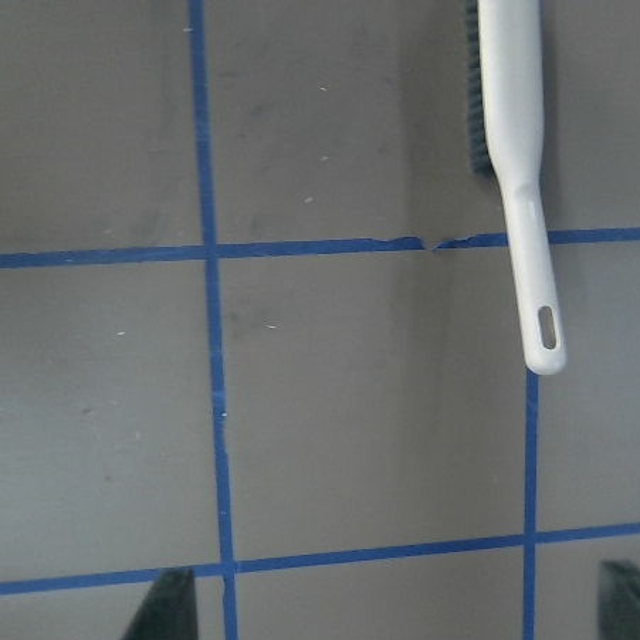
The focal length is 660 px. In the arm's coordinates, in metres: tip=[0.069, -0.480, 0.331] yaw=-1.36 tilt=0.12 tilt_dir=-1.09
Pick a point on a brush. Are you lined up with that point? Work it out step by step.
Brush: at (503, 27)
Going straight down, the gripper lands at: (311, 390)
Offset right in the image: about 0.120 m
Offset up in the image: about 0.231 m
Image right, in the arm's axes = (cos(yaw), sin(yaw)) = (cos(-1.36), sin(-1.36)) = (0.209, -0.978)
Image up, in the arm's axes = (-sin(yaw), cos(yaw)) = (0.978, 0.209)
Move = offset right * image right + offset up * image up = 0.120 * (0.209, -0.978) + 0.231 * (0.978, 0.209) = (0.251, -0.069) m
Target = tip + move = (0.069, -0.480) + (0.251, -0.069) = (0.320, -0.549) m
Length of the move = sqrt(0.251^2 + (-0.069)^2) = 0.260 m
Lined up (within 0.02 m)? 0.260 >= 0.02, so no
